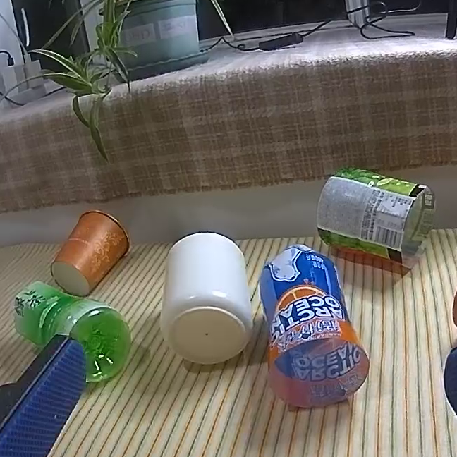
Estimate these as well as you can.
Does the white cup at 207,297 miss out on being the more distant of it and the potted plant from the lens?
Yes.

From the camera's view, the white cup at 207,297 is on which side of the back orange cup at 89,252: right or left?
Right.

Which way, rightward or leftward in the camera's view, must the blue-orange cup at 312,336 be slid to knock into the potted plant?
Leftward.

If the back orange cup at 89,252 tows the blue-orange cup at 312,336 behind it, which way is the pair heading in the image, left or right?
Left.

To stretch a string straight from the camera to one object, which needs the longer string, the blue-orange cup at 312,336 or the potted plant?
The potted plant.

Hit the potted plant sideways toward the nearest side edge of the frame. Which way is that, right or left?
Left.

